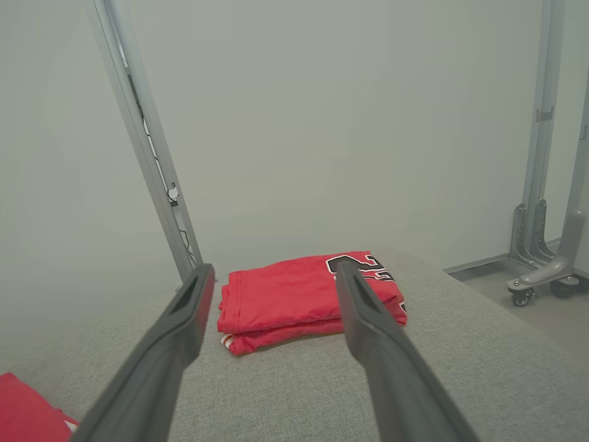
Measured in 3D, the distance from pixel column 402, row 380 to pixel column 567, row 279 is 1105 mm.
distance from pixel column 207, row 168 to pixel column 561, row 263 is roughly 989 mm
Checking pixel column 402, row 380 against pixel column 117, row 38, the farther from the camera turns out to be pixel column 117, row 38.
